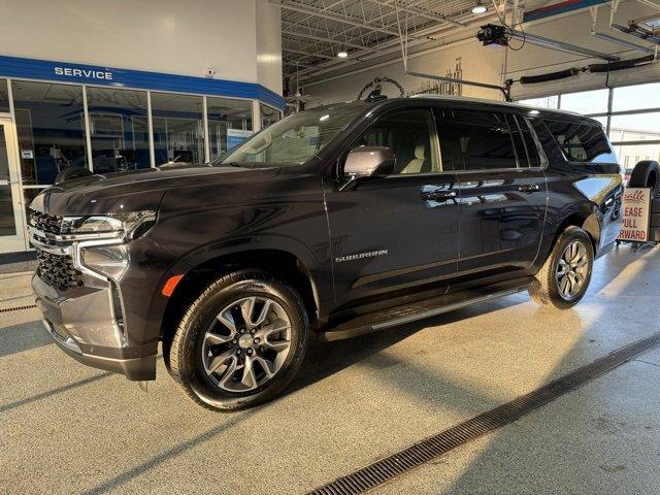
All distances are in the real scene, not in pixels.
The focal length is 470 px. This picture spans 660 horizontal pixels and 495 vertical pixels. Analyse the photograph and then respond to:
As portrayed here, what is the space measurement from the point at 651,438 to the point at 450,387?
1.08 metres

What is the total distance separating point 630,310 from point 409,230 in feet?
9.71

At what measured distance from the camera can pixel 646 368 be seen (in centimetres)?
334

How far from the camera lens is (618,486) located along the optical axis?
2.11 metres

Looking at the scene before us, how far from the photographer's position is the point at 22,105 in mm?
9000

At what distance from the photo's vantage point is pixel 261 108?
1145 cm

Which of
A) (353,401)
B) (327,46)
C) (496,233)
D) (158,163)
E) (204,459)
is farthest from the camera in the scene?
(327,46)

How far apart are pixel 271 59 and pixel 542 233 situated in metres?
9.93

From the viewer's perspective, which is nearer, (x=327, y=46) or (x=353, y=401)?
(x=353, y=401)

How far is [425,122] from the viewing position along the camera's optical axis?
350 cm

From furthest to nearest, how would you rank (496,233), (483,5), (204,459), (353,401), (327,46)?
(327,46) → (483,5) → (496,233) → (353,401) → (204,459)

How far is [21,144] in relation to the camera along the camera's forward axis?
8.49 m

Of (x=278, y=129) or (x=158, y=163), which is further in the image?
(x=158, y=163)

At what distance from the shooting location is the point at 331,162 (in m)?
2.94

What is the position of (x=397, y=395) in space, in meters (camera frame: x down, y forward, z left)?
(0.93, 2.96, -0.43)

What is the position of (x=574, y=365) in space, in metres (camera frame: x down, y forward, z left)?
(0.85, 3.38, -1.76)

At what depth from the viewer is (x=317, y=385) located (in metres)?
3.12

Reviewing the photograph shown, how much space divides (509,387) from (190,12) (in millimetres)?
9788

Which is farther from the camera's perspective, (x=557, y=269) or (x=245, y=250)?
(x=557, y=269)

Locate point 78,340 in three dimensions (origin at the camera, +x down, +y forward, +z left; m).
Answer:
(0.49, 2.46, 1.32)

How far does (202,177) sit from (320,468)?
1.63m

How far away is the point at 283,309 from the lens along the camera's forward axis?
2791mm

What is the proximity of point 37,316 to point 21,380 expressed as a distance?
156 centimetres
